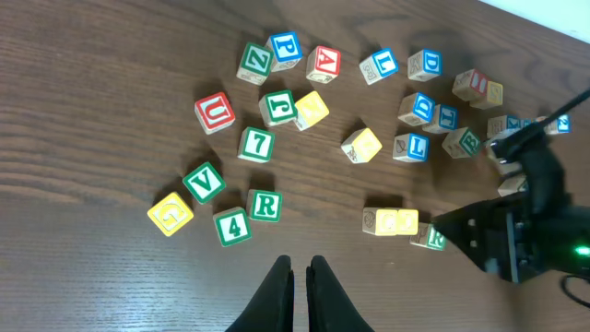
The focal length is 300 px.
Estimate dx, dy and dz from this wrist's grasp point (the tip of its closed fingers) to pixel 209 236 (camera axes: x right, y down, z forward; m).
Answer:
(-0.091, 0.040, 0.218)

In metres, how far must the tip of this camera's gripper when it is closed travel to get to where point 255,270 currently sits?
0.250

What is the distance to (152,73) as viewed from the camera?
303mm

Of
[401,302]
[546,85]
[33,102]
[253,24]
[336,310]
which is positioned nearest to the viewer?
[336,310]

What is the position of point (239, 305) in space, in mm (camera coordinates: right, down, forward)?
(-62, 149, 320)

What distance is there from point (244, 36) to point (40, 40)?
0.191m

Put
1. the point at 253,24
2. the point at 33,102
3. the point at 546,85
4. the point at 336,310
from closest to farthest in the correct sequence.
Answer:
the point at 336,310
the point at 33,102
the point at 253,24
the point at 546,85

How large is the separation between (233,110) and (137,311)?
0.223 metres

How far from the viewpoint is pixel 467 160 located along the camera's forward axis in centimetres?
43.9

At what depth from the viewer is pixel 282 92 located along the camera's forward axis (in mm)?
317

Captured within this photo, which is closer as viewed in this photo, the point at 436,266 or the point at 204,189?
the point at 204,189

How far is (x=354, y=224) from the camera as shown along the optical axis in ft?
1.218

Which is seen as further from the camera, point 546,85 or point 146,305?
point 546,85

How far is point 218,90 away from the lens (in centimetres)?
32.4

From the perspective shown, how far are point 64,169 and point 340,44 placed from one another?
12.95 inches

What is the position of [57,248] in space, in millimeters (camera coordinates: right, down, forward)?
(-218, 75, 269)

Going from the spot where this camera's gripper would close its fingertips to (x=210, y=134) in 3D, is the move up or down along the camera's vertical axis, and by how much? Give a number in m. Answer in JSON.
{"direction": "up", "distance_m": 0.068}

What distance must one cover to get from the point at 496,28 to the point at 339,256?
44.2cm

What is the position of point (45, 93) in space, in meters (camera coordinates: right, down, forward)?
(-0.231, -0.067, 0.272)

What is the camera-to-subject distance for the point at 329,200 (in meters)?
0.362

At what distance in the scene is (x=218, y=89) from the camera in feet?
1.065

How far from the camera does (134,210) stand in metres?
0.291

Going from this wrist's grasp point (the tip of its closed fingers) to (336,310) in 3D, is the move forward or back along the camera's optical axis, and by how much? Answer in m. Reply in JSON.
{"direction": "back", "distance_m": 0.035}

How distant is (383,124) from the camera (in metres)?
0.394

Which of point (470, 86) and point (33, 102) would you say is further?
point (470, 86)

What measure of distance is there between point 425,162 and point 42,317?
0.451m

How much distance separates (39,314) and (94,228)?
8.3 cm
